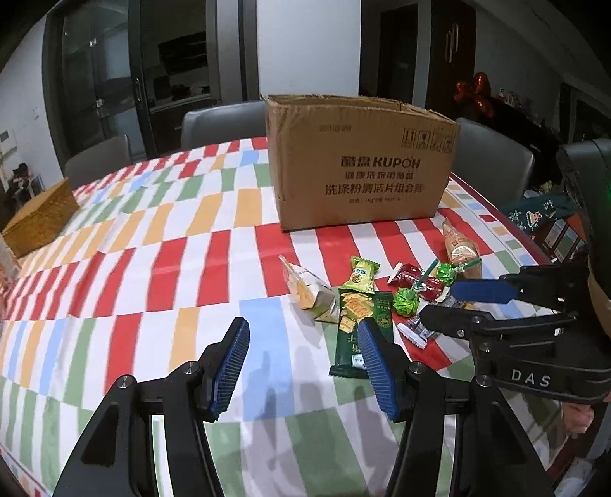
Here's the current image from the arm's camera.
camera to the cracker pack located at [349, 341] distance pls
Its depth is about 170mm.

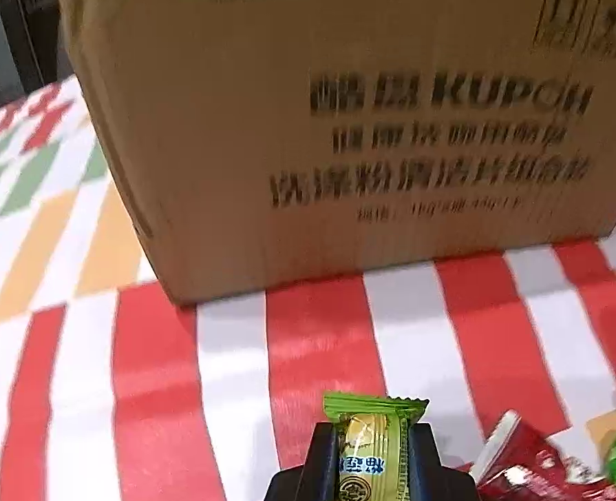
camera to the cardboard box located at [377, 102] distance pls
Its depth is about 124mm.

